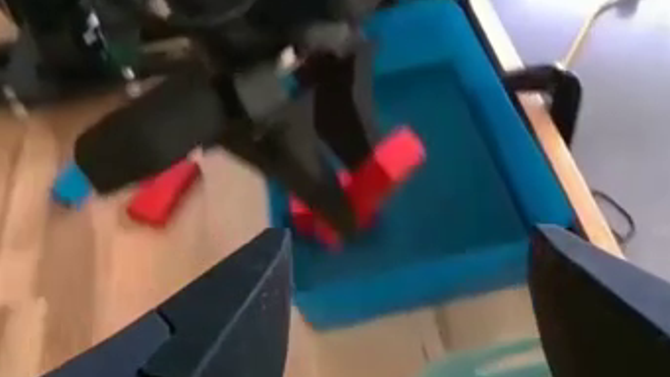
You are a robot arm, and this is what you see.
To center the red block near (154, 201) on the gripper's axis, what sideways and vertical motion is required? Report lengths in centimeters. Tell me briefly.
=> You'd move 16.7 cm to the left and 16.1 cm down.
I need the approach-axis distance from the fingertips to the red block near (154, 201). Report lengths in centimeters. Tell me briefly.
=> 35.4 cm more.
